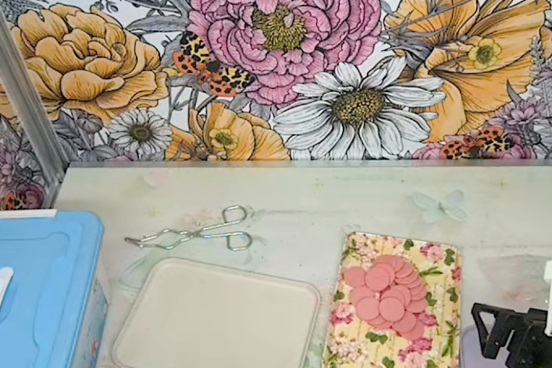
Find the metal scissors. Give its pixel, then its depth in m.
(232, 217), 1.156 m
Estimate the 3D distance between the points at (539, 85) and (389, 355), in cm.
59.7
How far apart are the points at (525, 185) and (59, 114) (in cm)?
95.3
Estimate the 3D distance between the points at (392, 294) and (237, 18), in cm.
54.9
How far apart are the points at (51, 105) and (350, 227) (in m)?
0.632
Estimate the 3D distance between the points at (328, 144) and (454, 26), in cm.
35.4
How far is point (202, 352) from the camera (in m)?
0.954
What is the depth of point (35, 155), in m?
1.197
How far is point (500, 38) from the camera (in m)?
1.057
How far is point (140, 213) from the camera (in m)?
1.165
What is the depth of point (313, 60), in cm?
109.7
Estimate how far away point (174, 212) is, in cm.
116.1
